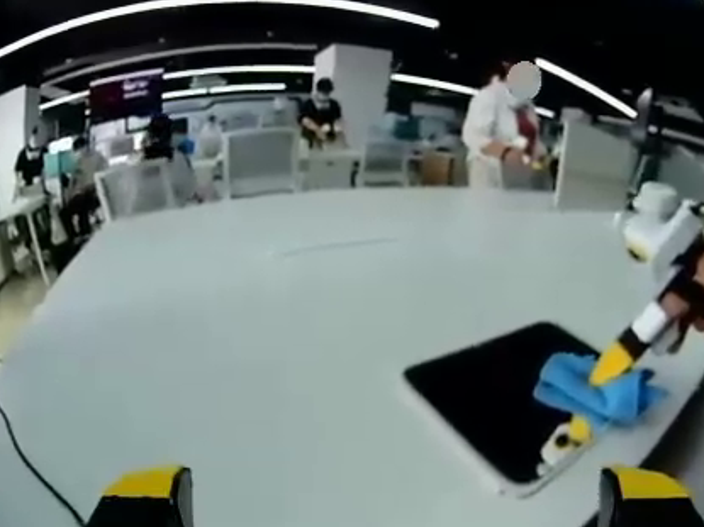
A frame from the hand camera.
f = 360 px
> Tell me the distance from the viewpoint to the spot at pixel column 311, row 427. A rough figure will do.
0.27 meters
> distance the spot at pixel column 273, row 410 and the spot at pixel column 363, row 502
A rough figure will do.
0.12 meters
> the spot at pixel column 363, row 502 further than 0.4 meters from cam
no
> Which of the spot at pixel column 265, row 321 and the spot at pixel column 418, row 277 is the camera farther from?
the spot at pixel column 418, row 277
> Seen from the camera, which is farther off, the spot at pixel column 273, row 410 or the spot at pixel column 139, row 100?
the spot at pixel column 139, row 100
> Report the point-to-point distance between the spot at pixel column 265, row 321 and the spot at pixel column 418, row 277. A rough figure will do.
0.25 meters
